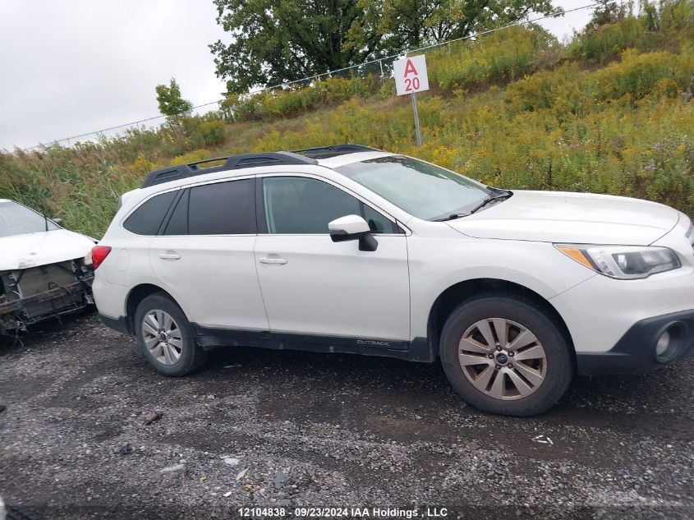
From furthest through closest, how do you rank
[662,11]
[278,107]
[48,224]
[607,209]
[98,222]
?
[278,107] > [662,11] > [98,222] > [48,224] > [607,209]

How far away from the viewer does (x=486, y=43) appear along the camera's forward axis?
17.4 meters

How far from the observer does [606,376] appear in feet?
14.3

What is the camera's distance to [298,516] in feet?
10.2

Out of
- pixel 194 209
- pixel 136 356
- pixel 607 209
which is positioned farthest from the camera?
pixel 136 356

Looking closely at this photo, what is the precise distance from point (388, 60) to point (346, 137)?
25.2 feet

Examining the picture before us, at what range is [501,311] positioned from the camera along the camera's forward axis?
12.1 ft

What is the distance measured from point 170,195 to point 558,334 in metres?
3.50

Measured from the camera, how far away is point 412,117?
46.5 feet

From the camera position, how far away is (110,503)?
344 centimetres

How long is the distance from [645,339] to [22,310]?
6541mm

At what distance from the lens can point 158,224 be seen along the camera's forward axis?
17.6 feet

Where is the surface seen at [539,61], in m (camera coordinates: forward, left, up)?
(15.74, -5.08, 5.26)

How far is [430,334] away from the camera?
4.04 metres

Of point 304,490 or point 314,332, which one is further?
point 314,332

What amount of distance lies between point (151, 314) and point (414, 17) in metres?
31.6

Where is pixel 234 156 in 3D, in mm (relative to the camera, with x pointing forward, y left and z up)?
(5176, 979, 900)

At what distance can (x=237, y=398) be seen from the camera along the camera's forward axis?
4.77 m

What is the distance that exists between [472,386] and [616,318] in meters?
1.02

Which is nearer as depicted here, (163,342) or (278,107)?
(163,342)

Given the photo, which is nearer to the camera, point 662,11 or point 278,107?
point 662,11

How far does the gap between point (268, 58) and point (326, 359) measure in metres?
35.9

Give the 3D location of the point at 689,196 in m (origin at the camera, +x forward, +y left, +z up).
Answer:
(6.59, -3.79, 0.70)
